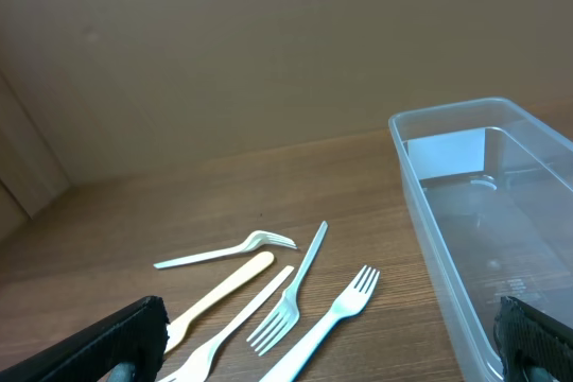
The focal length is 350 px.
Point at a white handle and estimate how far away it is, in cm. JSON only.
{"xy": [258, 264], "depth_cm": 36.5}
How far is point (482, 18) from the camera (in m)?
0.514
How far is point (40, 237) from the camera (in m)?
0.509
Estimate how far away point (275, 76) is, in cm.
55.7
